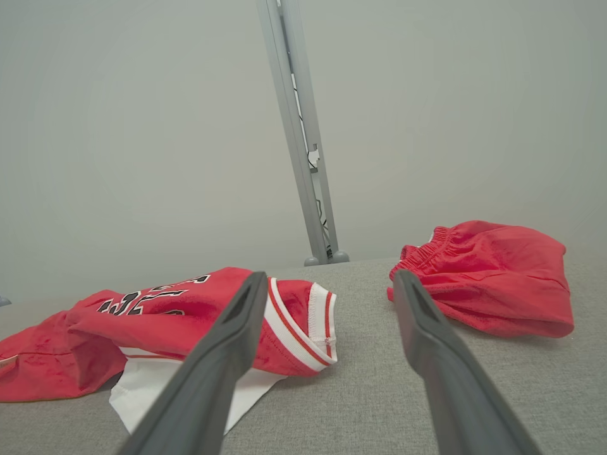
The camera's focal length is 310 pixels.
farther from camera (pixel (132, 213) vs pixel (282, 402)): pixel (132, 213)
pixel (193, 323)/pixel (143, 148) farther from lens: pixel (143, 148)
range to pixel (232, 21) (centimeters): 60.2
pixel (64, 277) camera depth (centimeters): 91.4
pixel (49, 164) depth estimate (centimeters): 77.5
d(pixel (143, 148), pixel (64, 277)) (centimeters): 48.0
